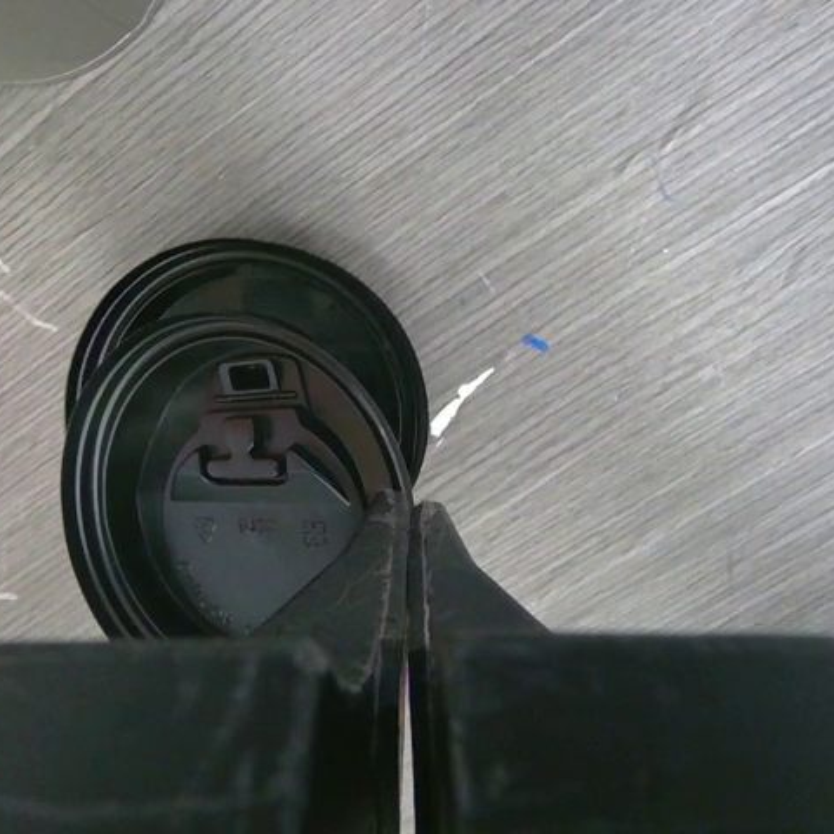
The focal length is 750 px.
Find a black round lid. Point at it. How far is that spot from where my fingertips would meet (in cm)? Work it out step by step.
Where the fingertips would meet: at (410, 517), depth ≈ 14.9 cm
Black round lid: at (231, 461), depth ≈ 17.3 cm
Ahead = object depth − fingertip depth = 17.3 − 14.9 = 2.4 cm
Right of the fingertips ≈ -4.1 cm
Down from the fingertips ≈ -1.0 cm
Distance = √(ahead² + right² + down²) = √(2.4² + (-4.1)² + (-1.0)²) = 4.9 cm
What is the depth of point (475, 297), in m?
0.22
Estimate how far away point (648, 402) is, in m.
0.22
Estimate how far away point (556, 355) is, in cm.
22.1
